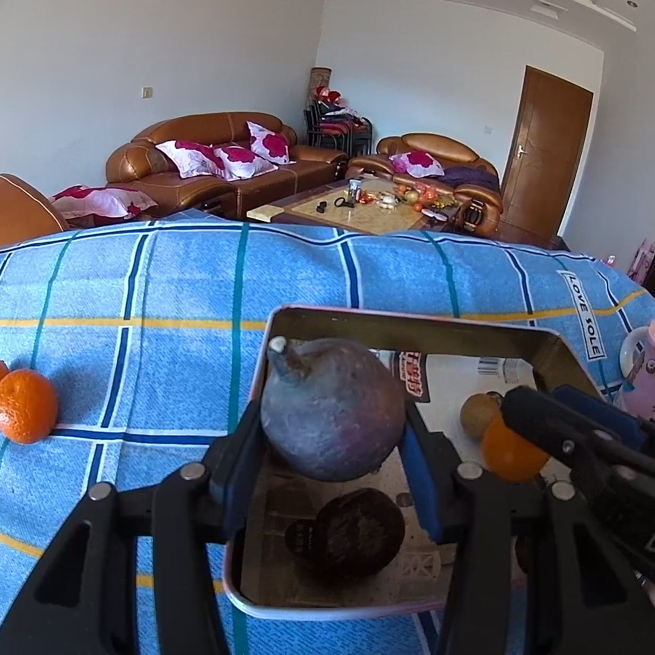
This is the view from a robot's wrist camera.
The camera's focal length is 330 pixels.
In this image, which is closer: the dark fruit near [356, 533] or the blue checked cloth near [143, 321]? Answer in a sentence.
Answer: Of the dark fruit near [356, 533] and the blue checked cloth near [143, 321], nearest the camera position is the dark fruit.
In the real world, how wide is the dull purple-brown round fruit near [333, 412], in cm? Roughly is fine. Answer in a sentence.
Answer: The real width of the dull purple-brown round fruit near [333, 412] is roughly 4 centimetres.
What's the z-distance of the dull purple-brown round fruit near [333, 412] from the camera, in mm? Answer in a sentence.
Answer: The dull purple-brown round fruit near [333, 412] sits 87 millimetres from the camera.
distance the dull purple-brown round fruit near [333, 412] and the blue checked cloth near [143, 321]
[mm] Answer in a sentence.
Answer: The dull purple-brown round fruit near [333, 412] and the blue checked cloth near [143, 321] are 163 millimetres apart.
